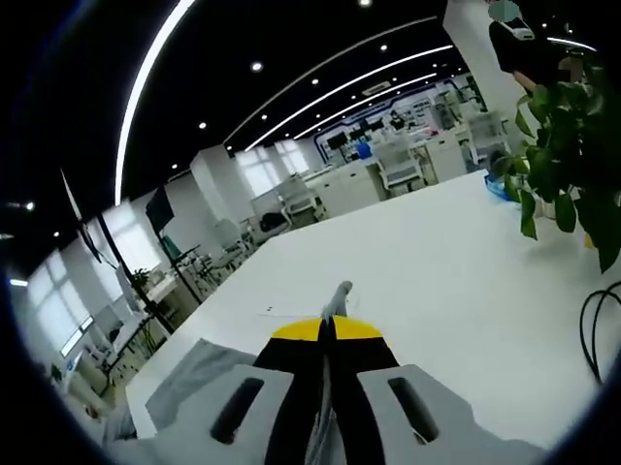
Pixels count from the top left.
greater camera distance (the point at [383, 173], the table at [426, 271])	the point at [383, 173]
point-to-point distance the point at [383, 173]–the table at [426, 271]	2.26 m
the point at [260, 123] camera depth	4.70 m
the point at [354, 239]–the point at [295, 81] distance	3.71 m
Euclidean the point at [179, 268]–the point at [275, 253]	1.82 m
depth to the point at [179, 268]	1.97 m
depth to the point at [354, 239]	0.68 m
